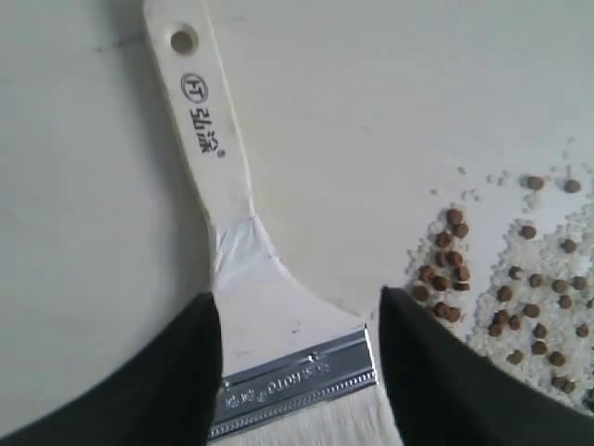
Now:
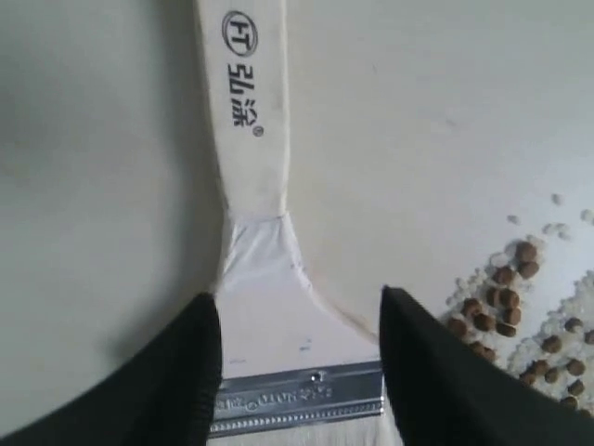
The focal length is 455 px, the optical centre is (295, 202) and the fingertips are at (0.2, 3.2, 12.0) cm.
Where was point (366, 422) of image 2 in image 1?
[365, 393]
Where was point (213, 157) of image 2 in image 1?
[191, 180]
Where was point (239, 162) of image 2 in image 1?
[211, 179]
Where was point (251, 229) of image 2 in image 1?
[230, 231]
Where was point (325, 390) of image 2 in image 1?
[324, 367]
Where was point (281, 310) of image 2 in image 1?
[270, 298]
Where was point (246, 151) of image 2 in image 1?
[215, 171]
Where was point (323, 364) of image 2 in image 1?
[316, 343]
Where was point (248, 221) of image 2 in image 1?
[227, 225]
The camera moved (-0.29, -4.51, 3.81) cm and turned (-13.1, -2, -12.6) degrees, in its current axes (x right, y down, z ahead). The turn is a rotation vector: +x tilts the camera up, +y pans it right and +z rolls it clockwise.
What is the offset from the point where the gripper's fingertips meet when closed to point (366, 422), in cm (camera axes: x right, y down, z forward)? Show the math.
Match in image 1: (365, 393)
Lens distortion: small
With the camera's turn undone = (365, 393) rotated by (13.1, 2, 12.6) degrees = (346, 292)
Disparity in y = 292 − 422 = -130 px
Pixels from centre = 292 − 202 = 90 px
Depth = (focal length × move down − pixels from centre × move ahead) / disparity = (455 × (-4.51) − 90 × 3.81) / (-130) = (-2052.05 − 342.9) / (-130) = -2394.95 / (-130) = 18.4 cm
Right of the camera = (x − centre x) × depth / focal length = (366 − 295) × 18.4 / 455 = 2.9 cm
Down from the camera = (y − centre y) × depth / focal length = (422 − 202) × 18.4 / 455 = 8.9 cm
From the fingertips = (right, down, depth) − fingertips = (2.9, 8.9, 18.4) − (0.2, 3.2, 12.0) = (2.7, 5.7, 6.4) cm
Between the fingers? no
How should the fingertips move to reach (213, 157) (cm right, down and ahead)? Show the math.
Match in image 1: (191, 180)
Lens distortion: small
With the camera's turn undone = (191, 180) rotated by (13.1, 2, 12.6) degrees = (223, 52)
Disparity in y = 52 − 157 = -105 px
Pixels from centre = 52 − 202 = -150 px
Depth = (focal length × move down − pixels from centre × move ahead) / disparity = (455 × (-4.51) − (-150) × 3.81) / (-105) = (-2052.05 − (-571.5)) / (-105) = -1480.55 / (-105) = 14.1 cm
Right of the camera = (x − centre x) × depth / focal length = (213 − 295) × 14.1 / 455 = -2.5 cm
Down from the camera = (y − centre y) × depth / focal length = (157 − 202) × 14.1 / 455 = -1.4 cm
From the fingertips = (right, down, depth) − fingertips = (-2.5, -1.4, 14.1) − (0.2, 3.2, 12.0) = (-2.7, -4.6, 2.1) cm
Between the fingers? no
